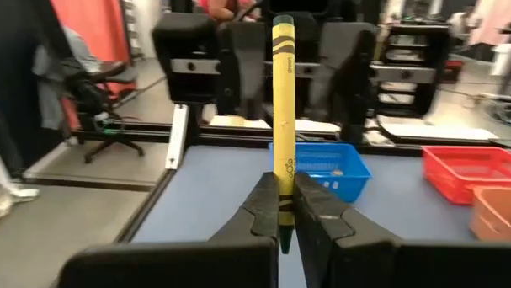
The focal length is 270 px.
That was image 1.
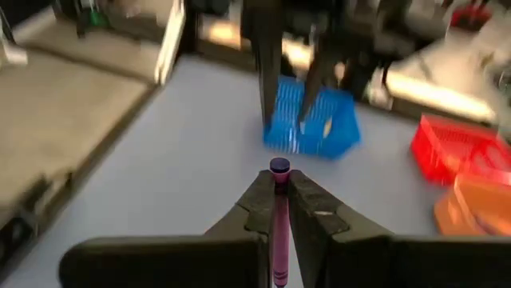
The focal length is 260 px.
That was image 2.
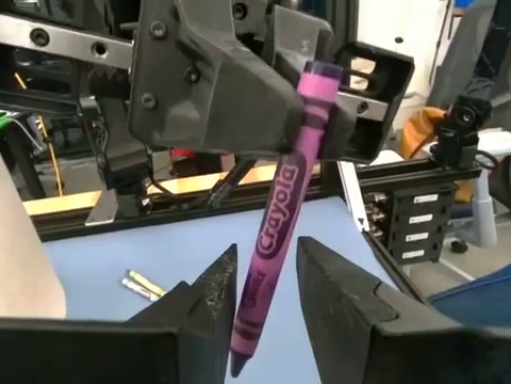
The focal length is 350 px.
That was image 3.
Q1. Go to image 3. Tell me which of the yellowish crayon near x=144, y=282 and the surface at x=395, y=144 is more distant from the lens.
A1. The surface at x=395, y=144

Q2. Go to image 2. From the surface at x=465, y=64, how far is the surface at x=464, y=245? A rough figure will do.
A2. About 4237mm

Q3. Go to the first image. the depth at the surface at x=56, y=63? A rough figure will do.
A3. About 566mm

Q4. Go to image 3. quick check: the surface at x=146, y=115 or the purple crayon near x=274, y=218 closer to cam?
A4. The purple crayon near x=274, y=218

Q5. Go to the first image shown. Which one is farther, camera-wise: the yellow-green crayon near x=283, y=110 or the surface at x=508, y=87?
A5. The surface at x=508, y=87

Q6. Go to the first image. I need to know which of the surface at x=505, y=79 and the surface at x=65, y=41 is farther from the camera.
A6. The surface at x=505, y=79

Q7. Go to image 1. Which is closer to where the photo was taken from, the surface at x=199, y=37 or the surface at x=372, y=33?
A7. The surface at x=372, y=33

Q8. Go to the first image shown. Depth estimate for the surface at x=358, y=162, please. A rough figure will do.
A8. About 463mm

